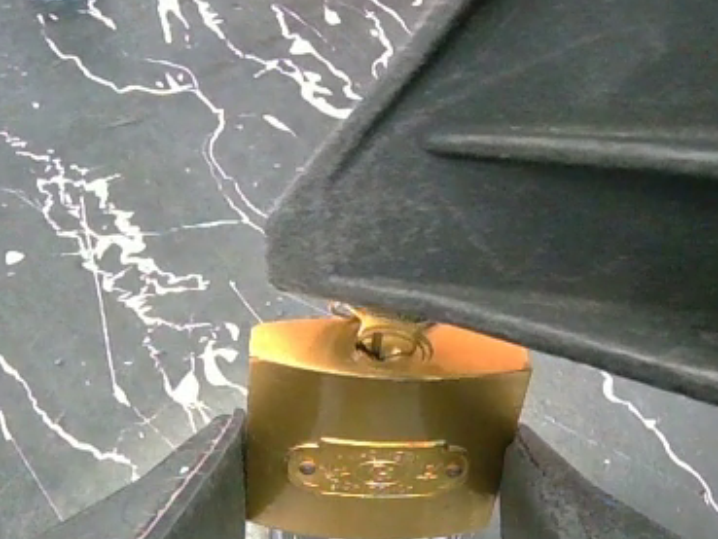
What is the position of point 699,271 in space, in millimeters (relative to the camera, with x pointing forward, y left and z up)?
(82, -37, 0)

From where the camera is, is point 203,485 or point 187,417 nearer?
point 203,485

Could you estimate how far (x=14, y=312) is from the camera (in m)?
0.240

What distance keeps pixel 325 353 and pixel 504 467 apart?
39mm

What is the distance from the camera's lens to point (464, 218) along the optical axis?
97 mm

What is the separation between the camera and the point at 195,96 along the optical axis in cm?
29.0

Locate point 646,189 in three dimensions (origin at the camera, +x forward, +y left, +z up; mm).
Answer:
(83, -31, 9)

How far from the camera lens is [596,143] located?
0.084 metres

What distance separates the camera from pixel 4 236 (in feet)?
0.831

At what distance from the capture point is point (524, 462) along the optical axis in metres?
0.123

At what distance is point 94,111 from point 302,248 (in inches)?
7.83

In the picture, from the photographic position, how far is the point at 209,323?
0.799 ft

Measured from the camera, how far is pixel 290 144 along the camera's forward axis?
0.927ft

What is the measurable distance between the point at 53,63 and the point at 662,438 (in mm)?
253

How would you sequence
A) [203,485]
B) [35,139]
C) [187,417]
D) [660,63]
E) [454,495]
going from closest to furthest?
1. [660,63]
2. [203,485]
3. [454,495]
4. [187,417]
5. [35,139]

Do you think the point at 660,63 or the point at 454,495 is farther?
the point at 454,495

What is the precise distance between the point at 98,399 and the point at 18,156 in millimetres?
96

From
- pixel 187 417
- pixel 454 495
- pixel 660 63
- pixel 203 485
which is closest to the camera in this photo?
pixel 660 63

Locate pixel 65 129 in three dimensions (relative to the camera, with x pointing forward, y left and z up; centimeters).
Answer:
(27.7, 10.3, 4.9)

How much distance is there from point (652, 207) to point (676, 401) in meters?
0.182

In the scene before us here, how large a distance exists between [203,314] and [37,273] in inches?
2.16

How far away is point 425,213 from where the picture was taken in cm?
10.0

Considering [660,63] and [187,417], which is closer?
[660,63]
